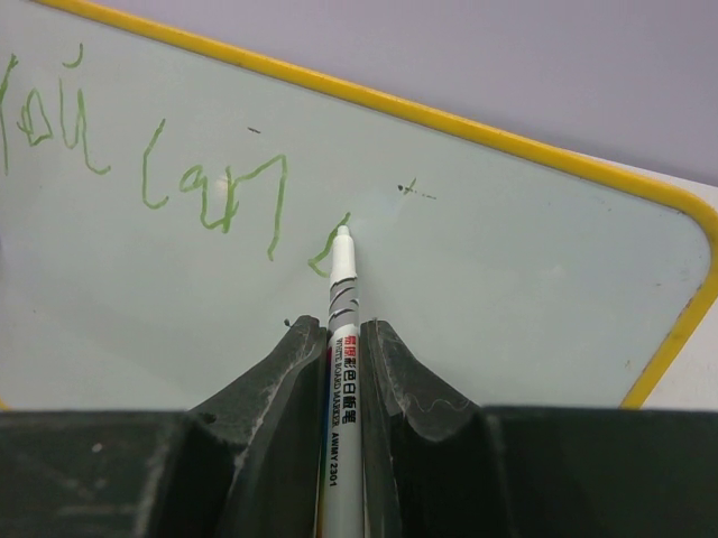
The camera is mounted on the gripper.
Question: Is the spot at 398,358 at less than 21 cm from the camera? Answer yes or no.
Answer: Yes.

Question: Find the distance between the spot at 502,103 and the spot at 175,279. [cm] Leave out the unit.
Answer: 46.4

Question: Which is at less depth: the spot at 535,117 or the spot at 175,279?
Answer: spot at 175,279

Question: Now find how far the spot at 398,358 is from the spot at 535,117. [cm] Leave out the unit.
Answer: 53.9

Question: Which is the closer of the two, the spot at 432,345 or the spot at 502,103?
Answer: spot at 432,345

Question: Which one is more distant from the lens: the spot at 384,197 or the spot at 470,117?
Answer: spot at 470,117

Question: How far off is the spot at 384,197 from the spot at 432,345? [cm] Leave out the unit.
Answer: 6.2

